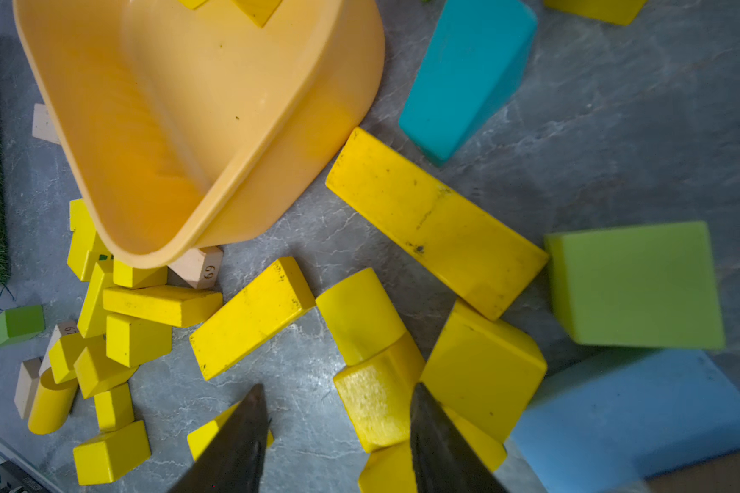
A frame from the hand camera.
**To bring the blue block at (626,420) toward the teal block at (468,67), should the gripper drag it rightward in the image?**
No

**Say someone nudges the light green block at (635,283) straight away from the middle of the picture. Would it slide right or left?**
Right

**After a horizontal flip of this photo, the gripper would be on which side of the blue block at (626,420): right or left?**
Right

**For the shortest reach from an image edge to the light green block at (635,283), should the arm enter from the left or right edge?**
Right

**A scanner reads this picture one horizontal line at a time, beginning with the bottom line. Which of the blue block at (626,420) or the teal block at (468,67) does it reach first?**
The blue block

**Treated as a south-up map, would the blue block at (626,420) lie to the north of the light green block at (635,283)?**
Yes

